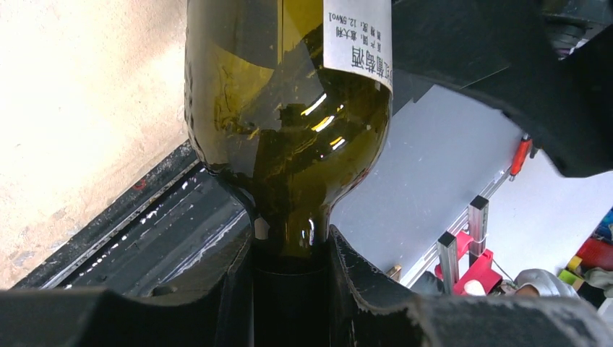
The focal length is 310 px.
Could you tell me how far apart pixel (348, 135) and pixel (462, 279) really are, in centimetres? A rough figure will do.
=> About 90 cm apart.
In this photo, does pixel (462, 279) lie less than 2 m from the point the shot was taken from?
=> yep
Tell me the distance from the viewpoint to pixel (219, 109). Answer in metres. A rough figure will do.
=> Around 0.09 m.
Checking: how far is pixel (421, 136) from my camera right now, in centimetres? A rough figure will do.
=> Roughly 43 cm from the viewpoint.
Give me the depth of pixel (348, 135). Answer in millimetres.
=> Depth: 91 mm.
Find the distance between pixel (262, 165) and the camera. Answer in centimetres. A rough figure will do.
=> The camera is 9 cm from pixel (262, 165).
